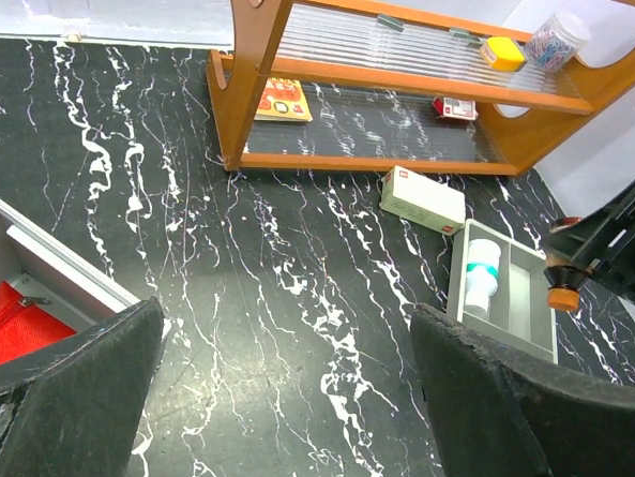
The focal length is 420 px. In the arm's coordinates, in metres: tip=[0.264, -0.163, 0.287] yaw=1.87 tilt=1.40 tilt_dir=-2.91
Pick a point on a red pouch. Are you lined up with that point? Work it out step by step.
Red pouch: pixel (8, 327)
Going straight down, the gripper lands at: (183, 423)
Offset right in the picture ≈ -0.154 m
Offset up in the picture ≈ 0.062 m
Picture right, in the arm's axes = (cos(yaw), sin(yaw)) = (cos(1.87), sin(1.87)) = (-0.295, 0.956)
Picture up, in the arm's axes = (-sin(yaw), cos(yaw)) = (-0.956, -0.295)
Move = offset right * picture right + offset up * picture up = -0.154 * (-0.295, 0.956) + 0.062 * (-0.956, -0.295) = (-0.014, -0.166) m
New position = tip + move = (0.264, -0.163) + (-0.014, -0.166) = (0.250, -0.329) m
Length of the move = sqrt((-0.014)^2 + (-0.166)^2) = 0.167 m
Lined up (within 0.02 m)? 0.167 >= 0.02, so no
